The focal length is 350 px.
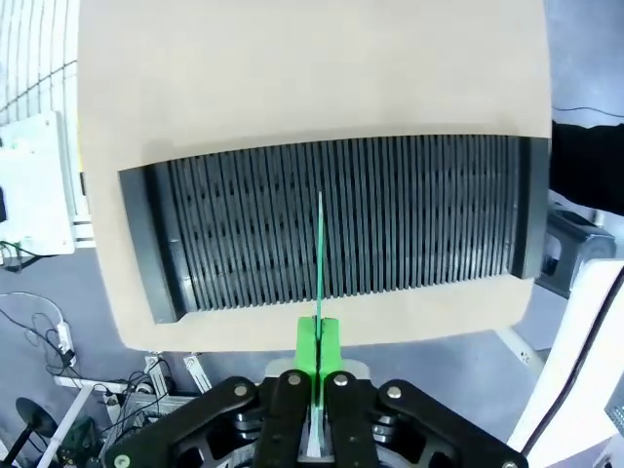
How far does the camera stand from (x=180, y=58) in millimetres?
326

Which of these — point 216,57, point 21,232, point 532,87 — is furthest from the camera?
point 21,232

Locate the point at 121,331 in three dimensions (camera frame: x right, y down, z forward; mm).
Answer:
(-267, 124, 426)

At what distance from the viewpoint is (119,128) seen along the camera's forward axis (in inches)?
13.51

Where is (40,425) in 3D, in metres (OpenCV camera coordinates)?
(-1.811, 1.216, 1.569)

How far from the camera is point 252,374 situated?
1539 millimetres

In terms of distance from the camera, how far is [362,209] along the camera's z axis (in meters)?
0.374

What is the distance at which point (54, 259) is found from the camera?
1.306 meters

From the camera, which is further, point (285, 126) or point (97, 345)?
point (97, 345)

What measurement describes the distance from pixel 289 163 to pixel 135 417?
160.9 cm

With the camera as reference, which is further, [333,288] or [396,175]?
[333,288]

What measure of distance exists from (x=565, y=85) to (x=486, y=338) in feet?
4.426

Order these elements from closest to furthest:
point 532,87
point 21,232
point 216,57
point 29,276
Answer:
point 216,57, point 532,87, point 21,232, point 29,276

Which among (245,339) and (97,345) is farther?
(97,345)

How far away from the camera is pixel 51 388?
1.532 meters

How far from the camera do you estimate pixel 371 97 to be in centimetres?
35.7

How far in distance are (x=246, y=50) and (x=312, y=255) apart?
9.38 inches

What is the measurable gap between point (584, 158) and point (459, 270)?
65.8 centimetres

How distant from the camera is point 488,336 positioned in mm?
1618

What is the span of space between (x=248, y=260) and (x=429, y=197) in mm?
214

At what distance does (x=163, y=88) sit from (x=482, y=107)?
36.9 cm

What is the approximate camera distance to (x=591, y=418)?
0.612m

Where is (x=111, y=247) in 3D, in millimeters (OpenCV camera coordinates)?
(-251, 6, 386)
